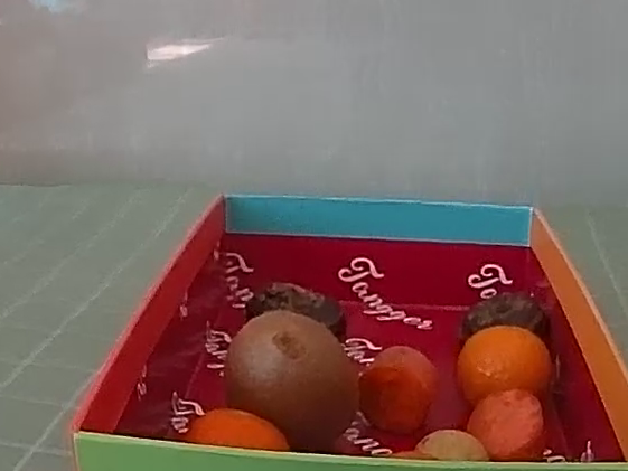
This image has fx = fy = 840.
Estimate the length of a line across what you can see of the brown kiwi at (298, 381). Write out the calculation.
True size ≈ 5.2 cm
Opposite edges: (233, 338), (355, 419)
Size in the image = √((355 − 233)² + (419 − 338)²) = 146 px
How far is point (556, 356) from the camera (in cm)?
32.0
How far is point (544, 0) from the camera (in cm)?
55.6
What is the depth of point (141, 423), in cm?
28.6
